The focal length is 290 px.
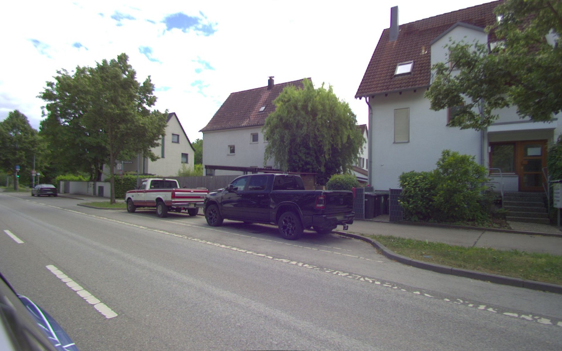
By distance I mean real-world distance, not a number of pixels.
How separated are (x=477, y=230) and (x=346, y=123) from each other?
11.9 metres

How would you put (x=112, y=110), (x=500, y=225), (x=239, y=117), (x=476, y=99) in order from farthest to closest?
(x=239, y=117) > (x=112, y=110) > (x=500, y=225) > (x=476, y=99)

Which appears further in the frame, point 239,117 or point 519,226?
point 239,117

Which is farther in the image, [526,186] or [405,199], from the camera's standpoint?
[526,186]

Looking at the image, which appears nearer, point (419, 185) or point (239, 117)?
point (419, 185)

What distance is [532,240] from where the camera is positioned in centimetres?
763

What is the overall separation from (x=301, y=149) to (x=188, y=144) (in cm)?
2952

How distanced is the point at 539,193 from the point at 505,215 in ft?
5.76

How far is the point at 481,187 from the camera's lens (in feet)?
33.0

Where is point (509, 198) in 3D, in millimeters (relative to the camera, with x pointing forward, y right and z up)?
(11250, 8960, -892)

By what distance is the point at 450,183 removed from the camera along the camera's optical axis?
976 centimetres

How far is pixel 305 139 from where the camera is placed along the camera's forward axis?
18.0m

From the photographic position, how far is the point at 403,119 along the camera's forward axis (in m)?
14.2

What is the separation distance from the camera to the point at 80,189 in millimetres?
36335

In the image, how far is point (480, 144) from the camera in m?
12.5

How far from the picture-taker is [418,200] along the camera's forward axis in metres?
10.4

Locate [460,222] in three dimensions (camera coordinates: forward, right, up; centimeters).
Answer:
(990, 622, -157)

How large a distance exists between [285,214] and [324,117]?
10482mm

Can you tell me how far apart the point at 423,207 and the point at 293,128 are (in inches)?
343

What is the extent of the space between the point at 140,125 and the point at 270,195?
1304 cm

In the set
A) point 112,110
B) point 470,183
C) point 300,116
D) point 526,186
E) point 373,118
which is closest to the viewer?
point 470,183

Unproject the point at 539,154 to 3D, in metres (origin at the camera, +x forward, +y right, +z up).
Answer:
(11.96, 10.77, 0.81)

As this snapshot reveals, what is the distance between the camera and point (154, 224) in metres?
11.2
